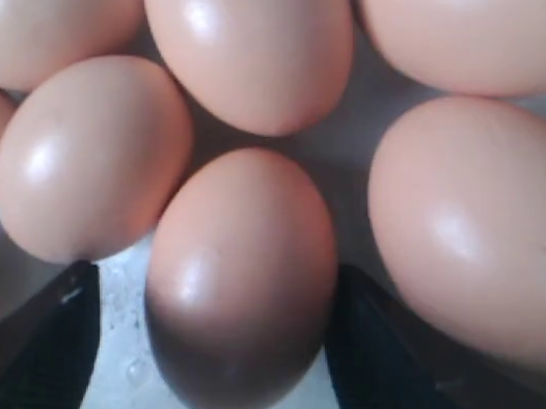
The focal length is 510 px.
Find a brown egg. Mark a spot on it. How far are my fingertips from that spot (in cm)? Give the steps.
Where the fingertips would meet: at (217, 297), depth ≈ 12.0 cm
Brown egg: at (249, 18), depth ≈ 9.8 cm
Forward = object depth - fingertip depth = 9.8 - 12.0 = -2.2 cm
Right of the fingertips ≈ 0.6 cm
Down from the fingertips ≈ -5.9 cm
Total distance = sqrt(forward^2 + right^2 + down^2) = sqrt((-2.2)^2 + 0.6^2 + (-5.9)^2) = 6.3 cm
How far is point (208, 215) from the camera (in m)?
0.099
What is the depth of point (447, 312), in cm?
8.6
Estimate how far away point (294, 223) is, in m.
0.097
